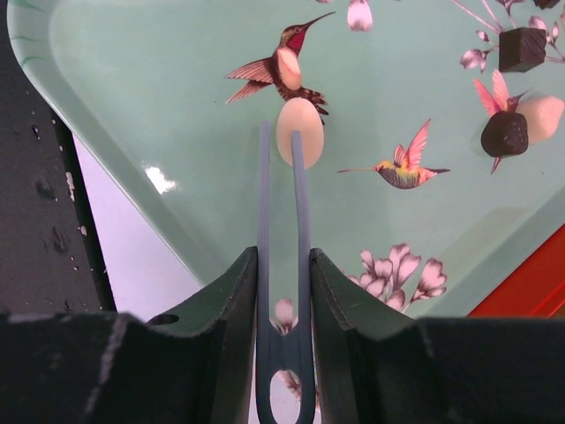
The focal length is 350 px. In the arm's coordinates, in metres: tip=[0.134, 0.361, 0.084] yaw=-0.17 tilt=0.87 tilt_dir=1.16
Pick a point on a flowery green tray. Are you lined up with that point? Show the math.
Flowery green tray: at (426, 229)
Going straight down, the gripper lands at: (257, 237)
Error right in the image ≈ 0.122 m
Error up in the image ≈ 0.001 m
Image right, in the arm's axes = (cos(yaw), sin(yaw)) = (cos(-0.17), sin(-0.17)) = (0.986, -0.169)
Image up, in the arm's axes = (-sin(yaw), cos(yaw)) = (0.169, 0.986)
Move = error right × image right + error up × image up = 0.122 × (0.986, -0.169) + 0.001 × (0.169, 0.986) = (0.120, -0.020) m
New position = tip + move = (0.134, 0.361) + (0.120, -0.020) = (0.254, 0.341) m
Distance to move = √(0.120² + (-0.020)²) = 0.122 m
Lined up (within 0.02 m)? 0.122 ≥ 0.02, so no
